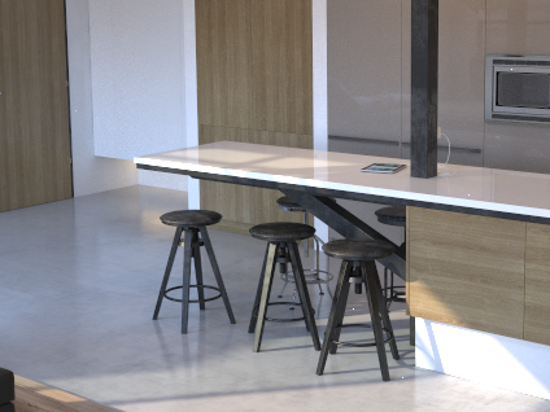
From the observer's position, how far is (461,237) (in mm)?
5533

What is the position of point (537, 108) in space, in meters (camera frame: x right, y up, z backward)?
(1.56, 0.59, -7.11)

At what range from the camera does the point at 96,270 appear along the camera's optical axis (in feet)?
25.7

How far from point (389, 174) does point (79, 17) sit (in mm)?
4932

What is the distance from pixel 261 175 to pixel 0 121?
4133 millimetres

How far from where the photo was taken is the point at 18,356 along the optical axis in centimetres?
603

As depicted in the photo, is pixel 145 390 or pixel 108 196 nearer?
pixel 145 390

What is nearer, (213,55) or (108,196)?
(213,55)

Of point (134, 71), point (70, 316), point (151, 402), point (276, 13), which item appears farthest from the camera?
point (134, 71)

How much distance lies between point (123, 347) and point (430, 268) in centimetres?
170

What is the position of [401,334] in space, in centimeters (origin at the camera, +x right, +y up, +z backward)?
(68, -70, -643)

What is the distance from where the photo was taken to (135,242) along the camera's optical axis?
28.3 feet

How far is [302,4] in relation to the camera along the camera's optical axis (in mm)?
8078

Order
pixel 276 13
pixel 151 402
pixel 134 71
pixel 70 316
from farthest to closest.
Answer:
pixel 134 71 > pixel 276 13 > pixel 70 316 > pixel 151 402

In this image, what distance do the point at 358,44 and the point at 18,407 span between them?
3.97 m

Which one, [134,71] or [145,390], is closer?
[145,390]

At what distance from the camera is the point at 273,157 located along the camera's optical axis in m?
6.76

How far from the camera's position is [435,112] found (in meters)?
6.00

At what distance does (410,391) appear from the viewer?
5569 mm

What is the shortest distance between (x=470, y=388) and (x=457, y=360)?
0.18 metres

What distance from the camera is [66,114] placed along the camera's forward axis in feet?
33.5

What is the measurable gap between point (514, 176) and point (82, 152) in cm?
531

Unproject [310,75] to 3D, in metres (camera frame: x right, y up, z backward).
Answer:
(0.25, 0.92, -8.13)
